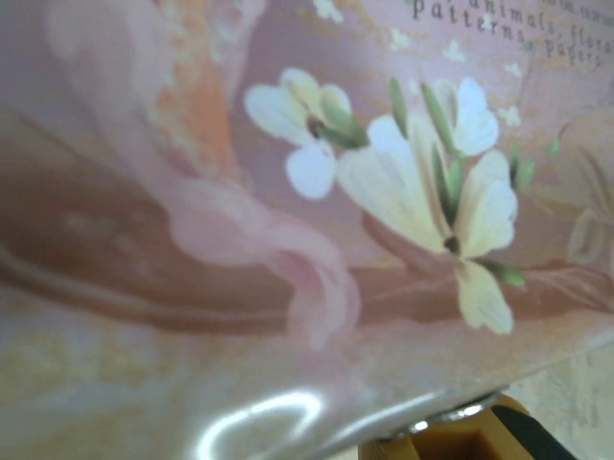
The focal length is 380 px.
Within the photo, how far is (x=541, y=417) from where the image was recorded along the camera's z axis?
231 millimetres

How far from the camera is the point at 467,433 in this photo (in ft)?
0.18

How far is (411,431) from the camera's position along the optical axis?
5.8 cm

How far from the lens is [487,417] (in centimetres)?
5.9

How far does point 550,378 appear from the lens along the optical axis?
236 millimetres

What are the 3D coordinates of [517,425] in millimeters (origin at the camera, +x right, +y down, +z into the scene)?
(33, 31, 57)

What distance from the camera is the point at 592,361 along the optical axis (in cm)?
26.1

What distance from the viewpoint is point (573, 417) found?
24.7 centimetres

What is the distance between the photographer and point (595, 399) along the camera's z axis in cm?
26.1

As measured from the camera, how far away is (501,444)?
5.3cm
